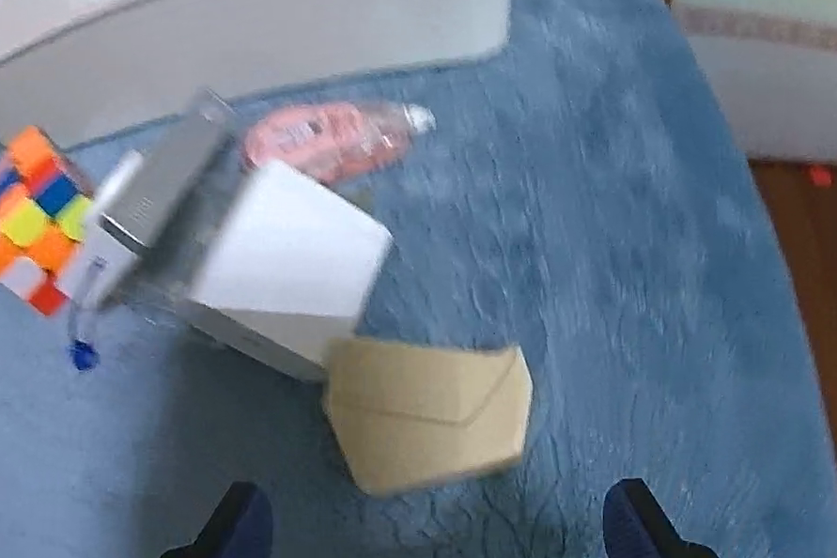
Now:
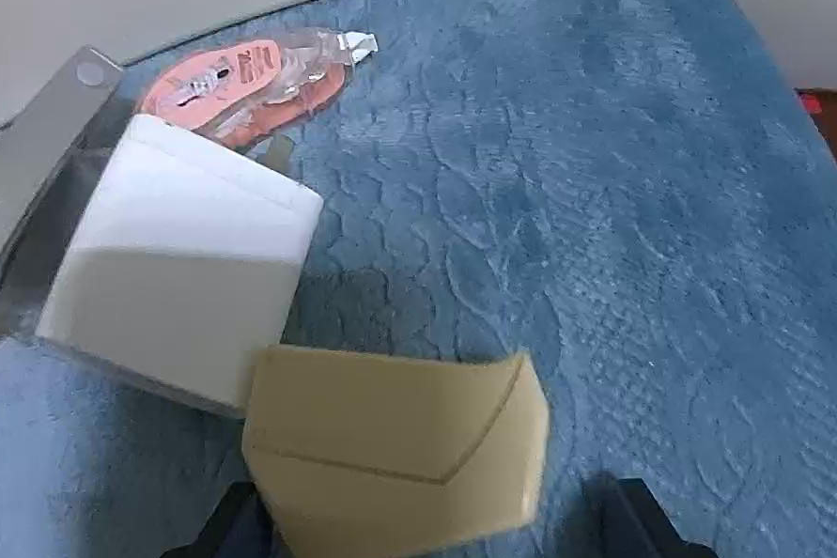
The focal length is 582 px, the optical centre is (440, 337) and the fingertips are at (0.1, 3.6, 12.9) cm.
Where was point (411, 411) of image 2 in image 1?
[440, 381]
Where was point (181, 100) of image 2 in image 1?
[280, 143]
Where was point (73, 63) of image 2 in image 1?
[197, 101]
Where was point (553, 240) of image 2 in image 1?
[548, 277]
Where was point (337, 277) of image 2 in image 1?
[394, 290]
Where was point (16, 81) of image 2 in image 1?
[128, 101]
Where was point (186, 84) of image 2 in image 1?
[285, 131]
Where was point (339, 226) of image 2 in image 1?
[397, 254]
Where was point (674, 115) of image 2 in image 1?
[648, 191]
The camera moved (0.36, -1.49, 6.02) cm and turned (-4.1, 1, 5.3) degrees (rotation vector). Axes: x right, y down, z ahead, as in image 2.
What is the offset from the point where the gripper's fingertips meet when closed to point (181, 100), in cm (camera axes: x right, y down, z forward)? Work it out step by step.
Match in image 1: (280, 143)
Lens distortion: too large to triangulate
Estimated depth ≈ 15.5 cm
Right of the camera ≈ -8.0 cm
Down from the camera ≈ -7.3 cm
From the fingertips = (right, down, depth) - fingertips = (-8.0, -7.3, 15.5) - (0.1, 3.6, 12.9) = (-8.1, -10.9, 2.6) cm
Between the fingers? no
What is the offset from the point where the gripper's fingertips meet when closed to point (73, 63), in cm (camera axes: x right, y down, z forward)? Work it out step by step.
Match in image 1: (197, 101)
Lens distortion: too large to triangulate
Estimated depth ≈ 14.0 cm
Right of the camera ≈ -11.5 cm
Down from the camera ≈ -8.6 cm
From the fingertips = (right, down, depth) - fingertips = (-11.5, -8.6, 14.0) - (0.1, 3.6, 12.9) = (-11.6, -12.2, 1.1) cm
Between the fingers? no
